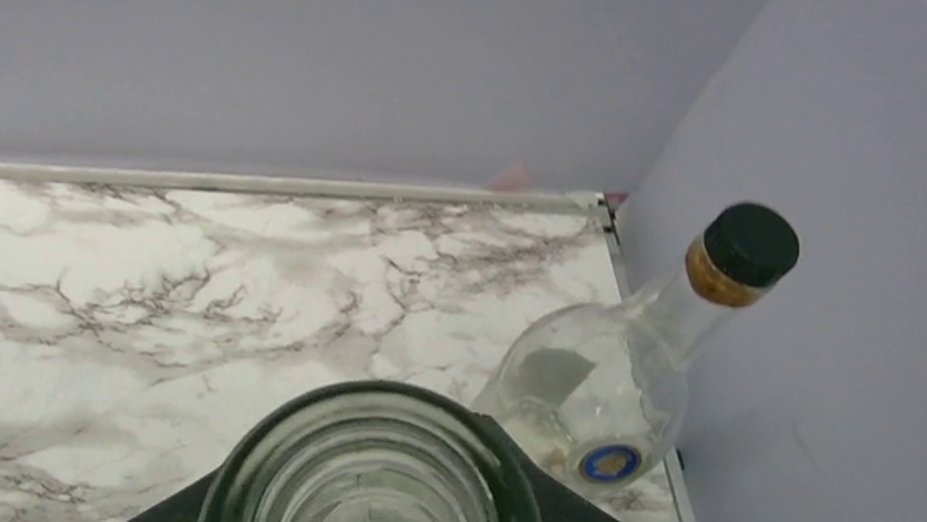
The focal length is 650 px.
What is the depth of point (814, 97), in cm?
38.3
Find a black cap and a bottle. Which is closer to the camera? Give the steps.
Black cap: pixel (750, 241), depth: about 20.5 cm
Bottle: pixel (587, 389), depth: about 27.4 cm
Compare the depths: 20.5 < 27.4
Closer: black cap
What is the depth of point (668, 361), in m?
0.255
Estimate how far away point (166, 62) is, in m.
0.413
